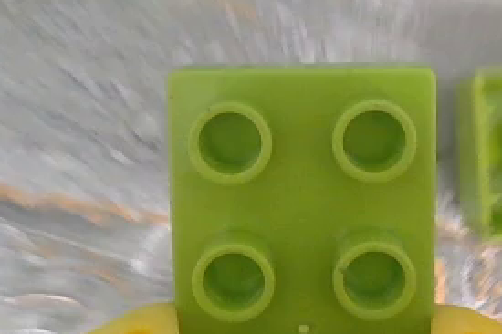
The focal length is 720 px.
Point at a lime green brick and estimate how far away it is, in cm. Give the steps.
Location: (303, 167)
Edge pixels: (176, 294), (433, 294)
Span in the image = 433 - 176 = 257 px
Real span ≈ 3.1 cm
Depth = focal length × real span / span in the image = 720 × 3.1 / 257 = 8.7 cm
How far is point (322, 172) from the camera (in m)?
0.08
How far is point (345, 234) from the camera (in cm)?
8.4
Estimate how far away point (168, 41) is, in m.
0.16
